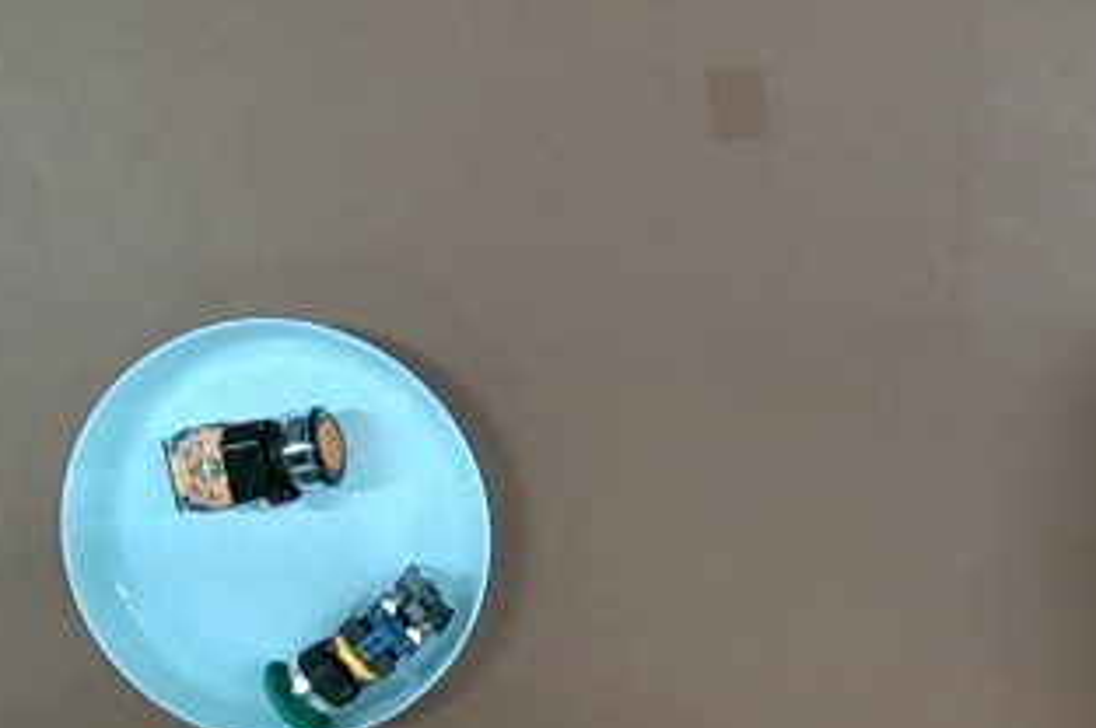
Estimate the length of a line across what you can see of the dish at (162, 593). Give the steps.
Actual size ~ 18.6 cm
Edges: (61, 533), (491, 533)
Size in pixels = 491 - 61 = 430 px
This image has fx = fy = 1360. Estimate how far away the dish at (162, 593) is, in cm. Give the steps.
Depth = focal length * actual size / size in pixels = 1360 * 18.6 / 430 = 58.8 cm
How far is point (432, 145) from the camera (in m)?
0.570
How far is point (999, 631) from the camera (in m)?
0.592
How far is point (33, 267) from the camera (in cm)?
58.0
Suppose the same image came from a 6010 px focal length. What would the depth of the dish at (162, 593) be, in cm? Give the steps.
Depth = focal length * actual size / size in pixels = 6010 * 18.6 / 430 = 260.0 cm
